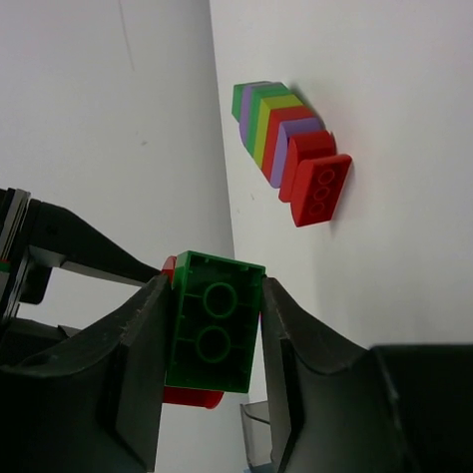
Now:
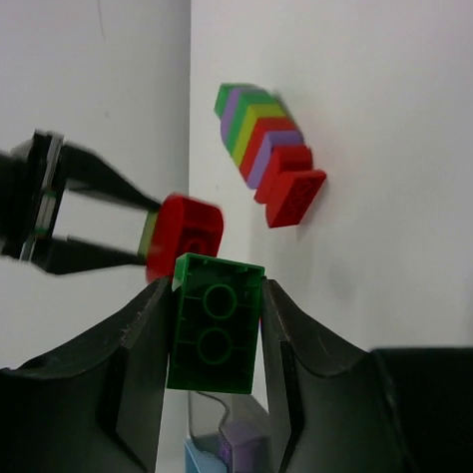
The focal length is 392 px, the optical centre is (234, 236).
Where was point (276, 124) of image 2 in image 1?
[292, 113]
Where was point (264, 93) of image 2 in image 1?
[280, 86]
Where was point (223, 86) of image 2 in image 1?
[237, 86]
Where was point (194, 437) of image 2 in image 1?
[252, 467]
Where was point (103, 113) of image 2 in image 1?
[138, 139]
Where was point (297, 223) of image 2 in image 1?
[329, 218]
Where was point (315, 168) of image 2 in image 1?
[339, 153]
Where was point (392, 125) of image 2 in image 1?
[413, 83]
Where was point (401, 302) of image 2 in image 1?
[450, 293]
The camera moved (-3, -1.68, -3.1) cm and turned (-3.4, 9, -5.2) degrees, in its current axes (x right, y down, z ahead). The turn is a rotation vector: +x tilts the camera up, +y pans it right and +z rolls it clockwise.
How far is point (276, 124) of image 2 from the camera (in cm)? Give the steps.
Same point in image 1: (292, 113)
Lens distortion: small
Corrected for the turn = (292, 113) rotated by (3.4, -9, 5.2) degrees = (243, 92)
Shift in x = 243 - 276 = -33 px
Pixels from centre = 243 - 234 = 9 px
Depth = (focal length * move right - pixels from centre * move ahead) / shift = (392 * (-3) - 9 * (-3.1)) / (-33) = (-1176 - (-27.9)) / (-33) = -1148.1 / (-33) = 34.8 cm
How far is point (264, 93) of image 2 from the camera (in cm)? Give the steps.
Same point in image 1: (280, 86)
Lens distortion: small
Corrected for the turn = (280, 86) rotated by (3.4, -9, 5.2) degrees = (233, 62)
Shift in x = 233 - 264 = -31 px
Pixels from centre = 233 - 234 = -1 px
Depth = (focal length * move right - pixels from centre * move ahead) / shift = (392 * (-3) - (-1) * (-3.1)) / (-31) = (-1176 - 3.1) / (-31) = -1179.1 / (-31) = 38.0 cm
